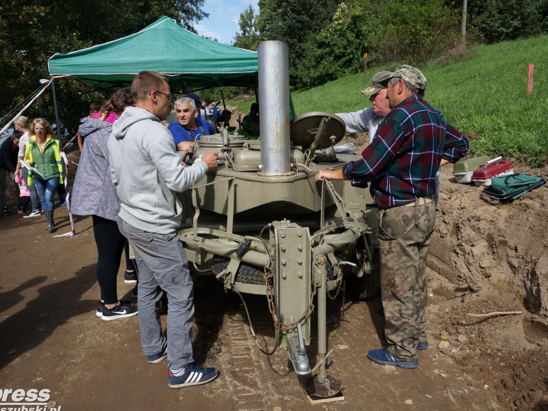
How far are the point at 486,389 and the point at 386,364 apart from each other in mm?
677

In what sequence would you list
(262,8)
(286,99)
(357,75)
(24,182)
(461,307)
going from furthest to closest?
1. (262,8)
2. (357,75)
3. (24,182)
4. (461,307)
5. (286,99)

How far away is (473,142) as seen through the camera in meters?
5.77

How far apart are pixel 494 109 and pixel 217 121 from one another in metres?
4.95

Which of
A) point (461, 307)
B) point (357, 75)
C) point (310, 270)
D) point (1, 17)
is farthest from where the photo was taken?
point (357, 75)

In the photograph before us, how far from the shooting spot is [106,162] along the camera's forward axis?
3.73m

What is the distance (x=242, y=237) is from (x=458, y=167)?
129 inches

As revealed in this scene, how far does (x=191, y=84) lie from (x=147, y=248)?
288 inches

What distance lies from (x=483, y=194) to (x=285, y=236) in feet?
9.70

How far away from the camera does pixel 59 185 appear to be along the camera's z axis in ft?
26.8

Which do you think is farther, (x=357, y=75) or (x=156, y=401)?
(x=357, y=75)

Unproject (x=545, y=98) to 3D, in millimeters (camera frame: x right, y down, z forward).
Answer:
(4060, -1596, 6411)

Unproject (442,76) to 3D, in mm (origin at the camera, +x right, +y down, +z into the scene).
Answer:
(5456, -4177, 13933)

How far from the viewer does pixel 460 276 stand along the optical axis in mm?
4198

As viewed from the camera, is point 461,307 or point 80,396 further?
point 461,307

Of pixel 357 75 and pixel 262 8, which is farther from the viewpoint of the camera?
pixel 262 8

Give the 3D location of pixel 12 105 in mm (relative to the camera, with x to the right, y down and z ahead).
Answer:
(-7797, -2977, 12895)

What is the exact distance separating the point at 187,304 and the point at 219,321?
43.6 inches

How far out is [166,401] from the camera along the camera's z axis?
9.38ft

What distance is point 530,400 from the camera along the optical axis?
2691mm

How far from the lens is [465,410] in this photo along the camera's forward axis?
8.89 feet

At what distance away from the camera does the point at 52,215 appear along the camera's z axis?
23.2 ft

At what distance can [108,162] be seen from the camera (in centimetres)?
374
